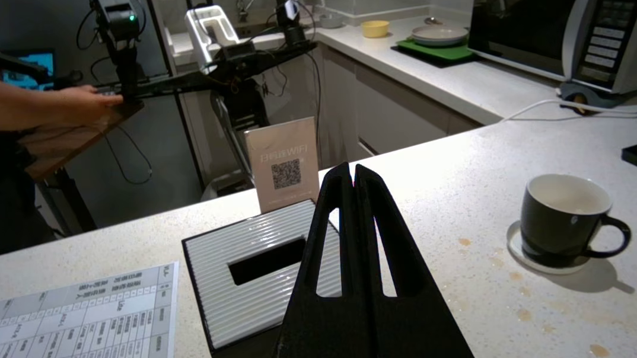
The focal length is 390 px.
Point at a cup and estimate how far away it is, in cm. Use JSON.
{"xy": [565, 219], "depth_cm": 43.9}
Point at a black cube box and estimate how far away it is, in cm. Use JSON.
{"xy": [252, 264], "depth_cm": 32.2}
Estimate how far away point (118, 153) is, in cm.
165.8
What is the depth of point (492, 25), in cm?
109.1
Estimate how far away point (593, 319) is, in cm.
43.1
